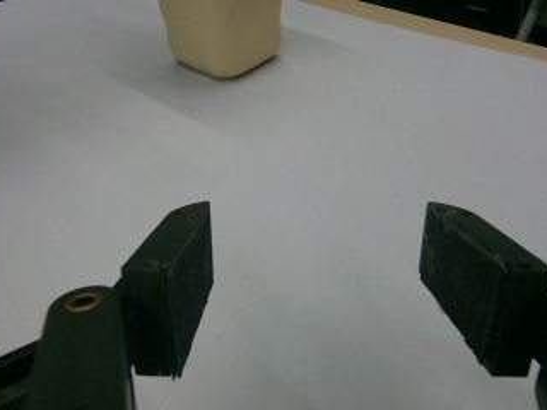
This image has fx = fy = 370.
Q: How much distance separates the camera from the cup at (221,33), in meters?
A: 0.286 meters
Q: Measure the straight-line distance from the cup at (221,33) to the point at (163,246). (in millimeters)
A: 252 millimeters
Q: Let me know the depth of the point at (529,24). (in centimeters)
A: 130.7 centimeters
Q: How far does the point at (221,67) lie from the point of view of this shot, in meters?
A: 0.306 meters
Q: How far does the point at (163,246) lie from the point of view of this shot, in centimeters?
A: 7.7 centimeters
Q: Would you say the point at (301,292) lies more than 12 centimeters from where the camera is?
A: Yes
